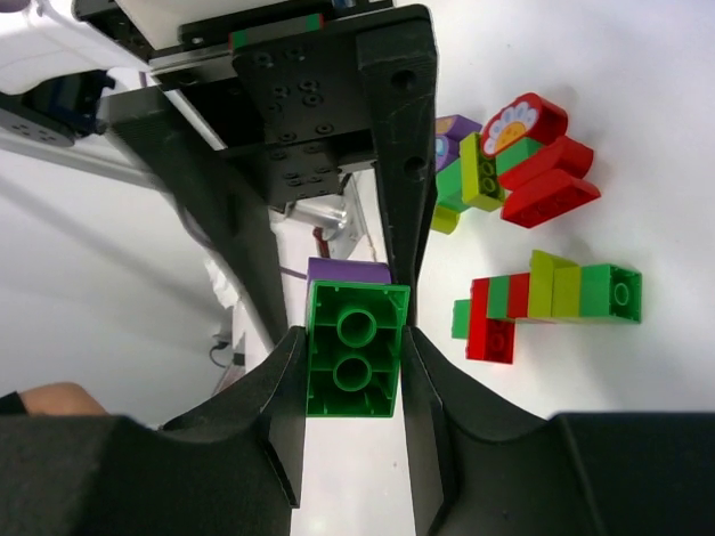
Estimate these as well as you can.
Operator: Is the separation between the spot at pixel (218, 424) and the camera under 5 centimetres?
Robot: No
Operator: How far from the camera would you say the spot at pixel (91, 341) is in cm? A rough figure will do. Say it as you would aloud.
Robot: One hundred thirty-two centimetres
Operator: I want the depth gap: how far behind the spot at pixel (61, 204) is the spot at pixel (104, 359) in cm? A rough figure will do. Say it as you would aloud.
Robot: Thirty-two centimetres
